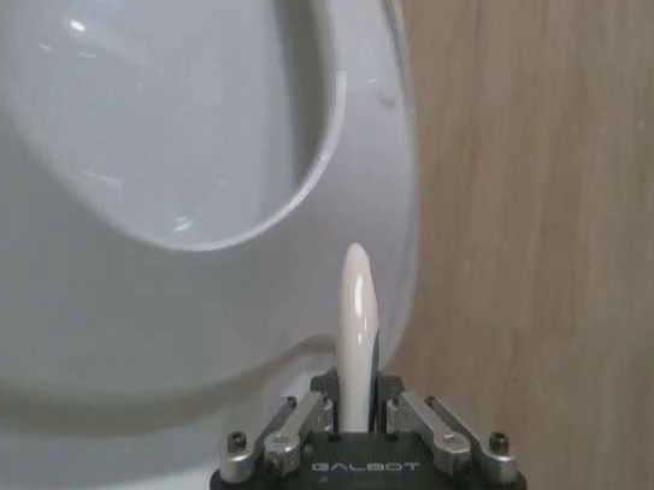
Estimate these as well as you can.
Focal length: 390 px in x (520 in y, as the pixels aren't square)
Q1. what depth is the spot at 600,360 at
A1. 457 mm.

Q2. Depth to the spot at 619,243, please.
A2. 459 mm.

Q3. Estimate depth: the spot at 206,107.
A3. 284 mm.

